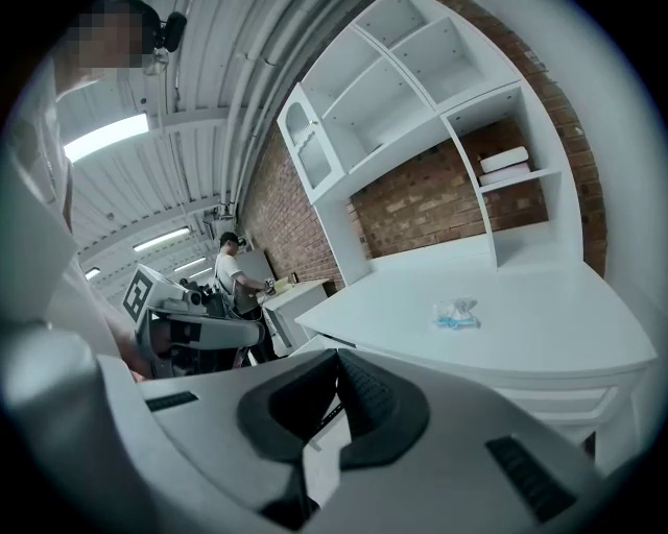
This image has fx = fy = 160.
Question: If you measured from the camera, would pixel [256, 270] or pixel [361, 251] be closer?
Answer: pixel [361, 251]

Question: Which sits further from the lens, pixel [293, 321] or pixel [296, 131]?
Answer: pixel [293, 321]

Question: Please report the distance between the lens and pixel [259, 203]. I need it in centimetres. Roughly is fine. Don't use digits.
Answer: two hundred nineteen centimetres

Question: what is distance between pixel [296, 131] and pixel [259, 203]
I need it in centimetres. Roughly is fine. Don't use digits.
Answer: one hundred eighty centimetres

Question: how far apart pixel [361, 251] and pixel [256, 270]
I need it in centimetres. Roughly is fine. Don't use digits.
Answer: two hundred eighteen centimetres

Question: How far does the camera sit from pixel [386, 136]? I need it in centimetres. Roughly is fine. Don't use digits.
Answer: sixty-two centimetres

